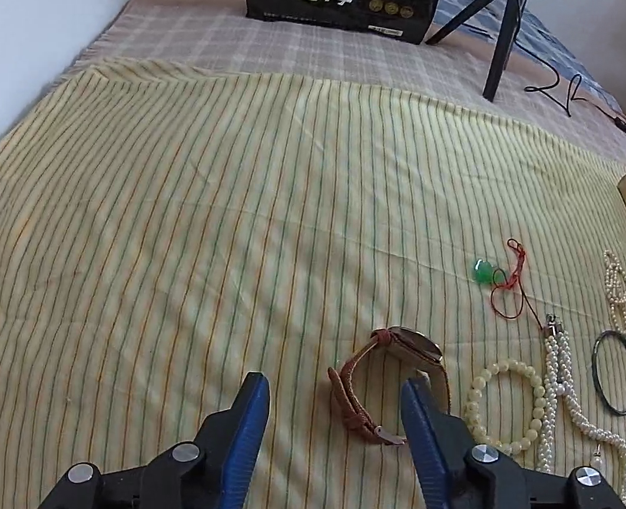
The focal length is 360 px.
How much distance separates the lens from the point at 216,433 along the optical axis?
0.275ft

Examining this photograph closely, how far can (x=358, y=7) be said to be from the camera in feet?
1.214

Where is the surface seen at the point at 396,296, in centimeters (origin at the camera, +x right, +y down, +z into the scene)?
(4.7, 2.4, 20.2)

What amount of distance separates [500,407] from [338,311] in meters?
0.112

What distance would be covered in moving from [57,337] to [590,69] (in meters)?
2.241

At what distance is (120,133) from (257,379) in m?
0.222

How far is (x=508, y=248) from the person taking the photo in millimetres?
240

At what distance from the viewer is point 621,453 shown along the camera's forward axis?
16.1 centimetres

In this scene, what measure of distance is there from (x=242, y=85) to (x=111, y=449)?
10.98 inches

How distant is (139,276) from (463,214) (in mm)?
217

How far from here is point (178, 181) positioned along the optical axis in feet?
0.720

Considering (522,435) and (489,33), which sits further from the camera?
(489,33)

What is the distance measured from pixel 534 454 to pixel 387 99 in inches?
11.99

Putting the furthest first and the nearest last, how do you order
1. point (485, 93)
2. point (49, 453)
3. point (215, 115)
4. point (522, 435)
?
point (485, 93)
point (215, 115)
point (522, 435)
point (49, 453)

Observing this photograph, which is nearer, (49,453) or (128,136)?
(49,453)

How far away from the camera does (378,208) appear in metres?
0.235

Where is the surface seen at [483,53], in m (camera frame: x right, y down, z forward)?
(0.250, -0.313, 0.446)

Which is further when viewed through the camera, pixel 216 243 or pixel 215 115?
pixel 215 115

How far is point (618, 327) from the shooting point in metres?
0.217

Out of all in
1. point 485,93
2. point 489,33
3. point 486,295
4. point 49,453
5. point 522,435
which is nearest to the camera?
point 49,453

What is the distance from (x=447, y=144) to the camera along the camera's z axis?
0.947ft

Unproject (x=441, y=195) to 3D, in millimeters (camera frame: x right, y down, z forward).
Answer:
(93, -44, 251)

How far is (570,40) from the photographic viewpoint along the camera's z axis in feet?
4.044
